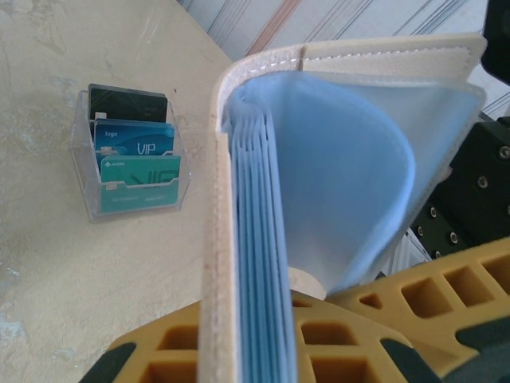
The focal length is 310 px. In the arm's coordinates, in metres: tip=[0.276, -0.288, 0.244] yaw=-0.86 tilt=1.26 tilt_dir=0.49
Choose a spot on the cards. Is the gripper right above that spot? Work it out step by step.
Cards: pixel (135, 171)
Where the gripper would land: below the picture
Offset right in the picture ≈ -0.024 m
Offset up in the picture ≈ 0.192 m
Picture right, in the arm's axes = (cos(yaw), sin(yaw)) = (cos(-0.86), sin(-0.86)) = (0.652, -0.758)
Picture up, in the arm's axes = (-sin(yaw), cos(yaw)) = (0.758, 0.652)
Move = offset right · picture right + offset up · picture up = -0.024 · (0.652, -0.758) + 0.192 · (0.758, 0.652) = (0.130, 0.143) m
Target = tip + move = (0.276, -0.288) + (0.130, 0.143) = (0.406, -0.145) m
Length of the move = √(0.130² + 0.143²) = 0.193 m
Lined up (within 0.02 m)? 0.193 ≥ 0.02, so no
